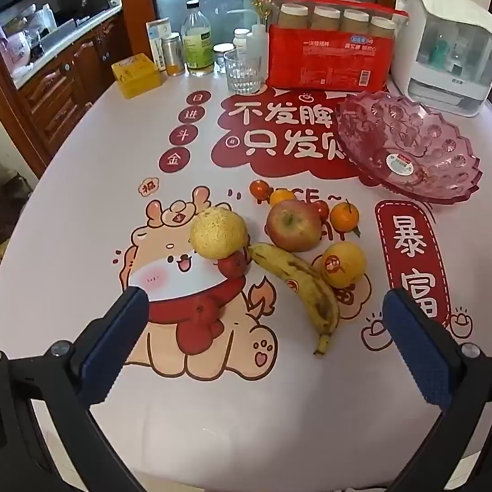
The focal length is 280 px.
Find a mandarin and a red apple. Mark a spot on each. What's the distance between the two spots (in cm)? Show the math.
Mandarin: at (343, 216), depth: about 34.7 cm
Red apple: at (293, 224), depth: about 31.7 cm
Difference in the image plane: about 6.9 cm
Depth difference = 34.7 - 31.7 = 3.0 cm
Straight-line distance = sqrt(difference in the image plane^2 + depth difference^2) = sqrt(6.9^2 + 3.0^2) = 7.5 cm
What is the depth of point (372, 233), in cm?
36.7
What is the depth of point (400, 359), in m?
0.265
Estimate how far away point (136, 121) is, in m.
0.528
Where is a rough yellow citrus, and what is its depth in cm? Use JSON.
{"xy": [218, 233], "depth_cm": 29.2}
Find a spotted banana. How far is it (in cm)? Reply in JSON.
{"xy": [301, 289], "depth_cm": 29.4}
